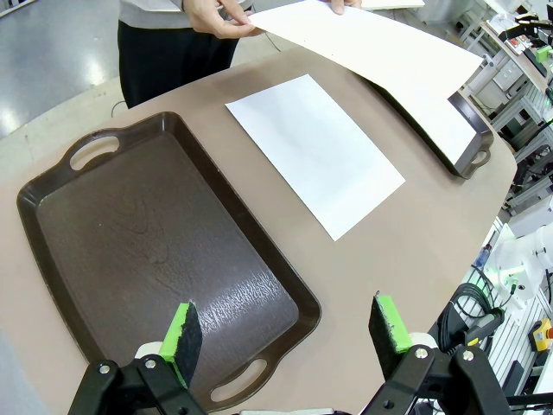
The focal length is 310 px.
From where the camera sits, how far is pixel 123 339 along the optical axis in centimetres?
33.8

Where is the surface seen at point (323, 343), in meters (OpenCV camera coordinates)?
(0.068, 0.184, 0.406)

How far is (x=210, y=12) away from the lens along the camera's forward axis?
34.8 centimetres

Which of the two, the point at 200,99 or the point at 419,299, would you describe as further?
the point at 200,99

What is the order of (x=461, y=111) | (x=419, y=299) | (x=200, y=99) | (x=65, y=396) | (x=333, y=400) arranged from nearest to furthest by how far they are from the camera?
(x=65, y=396)
(x=333, y=400)
(x=419, y=299)
(x=200, y=99)
(x=461, y=111)

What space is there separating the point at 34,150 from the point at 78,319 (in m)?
1.439

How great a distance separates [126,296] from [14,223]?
0.216 metres

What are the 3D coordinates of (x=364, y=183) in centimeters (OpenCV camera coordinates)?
(15.6, -4.9, 53.2)

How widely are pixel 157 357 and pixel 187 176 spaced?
38.2 cm

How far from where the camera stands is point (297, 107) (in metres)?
0.562

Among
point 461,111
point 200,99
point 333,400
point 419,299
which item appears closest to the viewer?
point 333,400

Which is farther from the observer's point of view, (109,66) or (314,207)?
(109,66)

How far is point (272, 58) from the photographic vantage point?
60.3cm

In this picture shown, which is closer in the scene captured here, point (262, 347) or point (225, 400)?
point (225, 400)

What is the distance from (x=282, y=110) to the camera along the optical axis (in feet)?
1.804

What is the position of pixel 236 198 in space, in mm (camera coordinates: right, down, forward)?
(-54, -19, 435)

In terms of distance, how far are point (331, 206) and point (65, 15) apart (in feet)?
8.182

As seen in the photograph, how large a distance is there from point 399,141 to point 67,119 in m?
1.606

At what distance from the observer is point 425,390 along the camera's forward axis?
0.088m

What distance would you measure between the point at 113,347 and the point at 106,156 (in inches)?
10.77

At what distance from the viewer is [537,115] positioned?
1359 mm

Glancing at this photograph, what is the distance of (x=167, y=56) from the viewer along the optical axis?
2.082 feet

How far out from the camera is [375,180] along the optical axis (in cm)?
54.3
